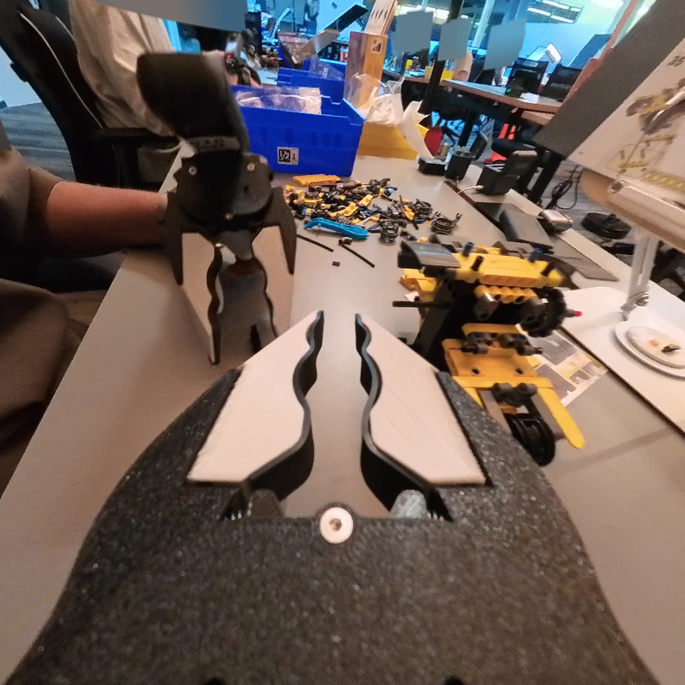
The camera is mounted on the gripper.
**Compute the depth of the point at <188, 178> in camera coordinates. Use cm. Roughly is fine. Answer in JSON.**
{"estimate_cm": 22}

**Out of the point at <506, 290> and the point at <230, 473>, which is closer in? Answer in JSON.**
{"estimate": "point at <230, 473>"}

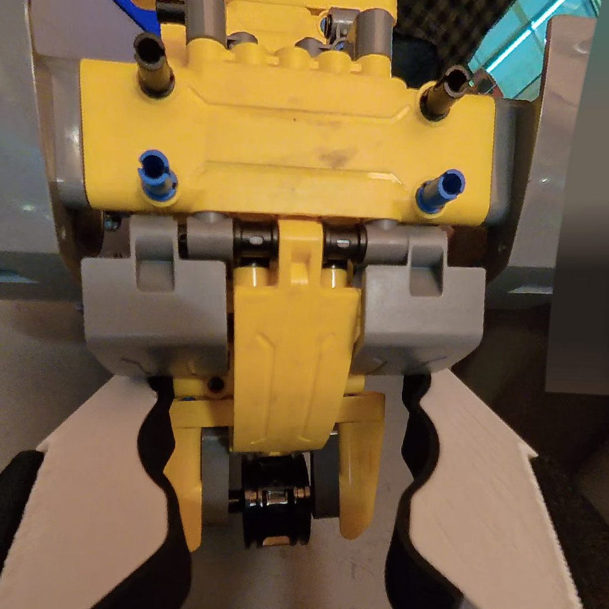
**Compute the depth of the point at <453, 264> in camera coordinates. Use cm. Roughly is fine. Answer in JSON.**
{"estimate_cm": 10}

**Out of the point at <51, 414> and the point at <530, 249>, which is closer in? Answer in JSON.**
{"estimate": "point at <530, 249>"}

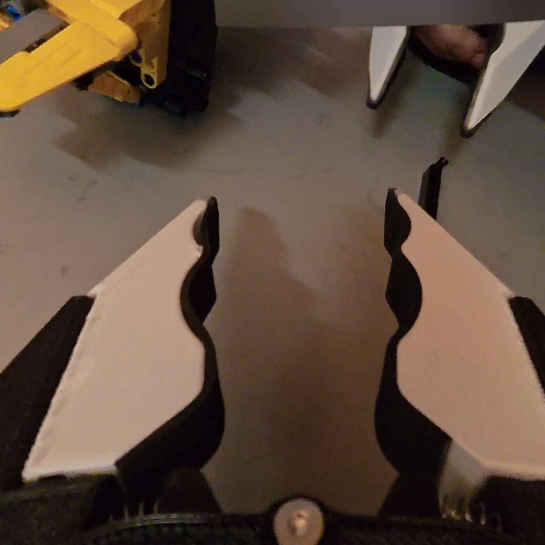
**Compute the depth of the point at <175, 109> in camera coordinates. Use cm. Roughly is fine. Answer in JSON.**
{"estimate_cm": 18}

**Out of the point at <417, 306> and the point at <532, 538>, which is closer in? Answer in JSON.**
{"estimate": "point at <532, 538>"}

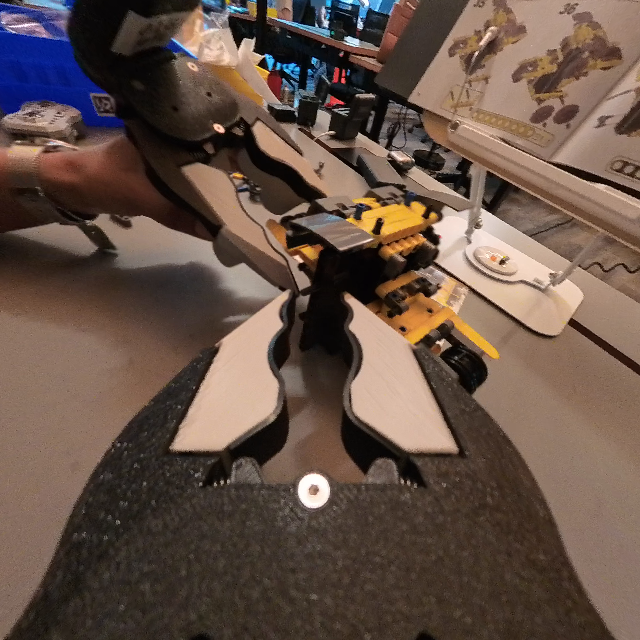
**Compute the depth of the point at <289, 145> in camera coordinates. Use cm. Roughly is fine. Answer in JSON.**
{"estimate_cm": 21}

**Out of the point at <420, 181> and the point at <67, 164>, which is closer in? Answer in JSON.**
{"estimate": "point at <67, 164>"}

